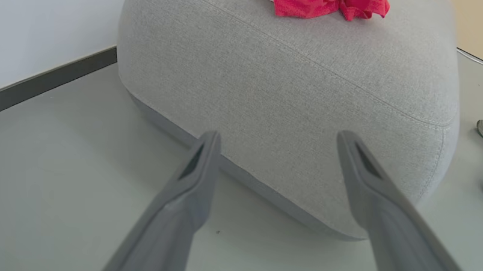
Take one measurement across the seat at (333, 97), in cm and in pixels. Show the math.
Physical size ≈ 52.3 cm
Opposite edges: (118, 66), (458, 116)
Size in the image = √((458 - 118)² + (116 - 66)²) = 344 px
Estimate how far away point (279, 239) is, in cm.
50.3
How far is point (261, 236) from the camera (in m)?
0.497
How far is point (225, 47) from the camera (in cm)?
38.4
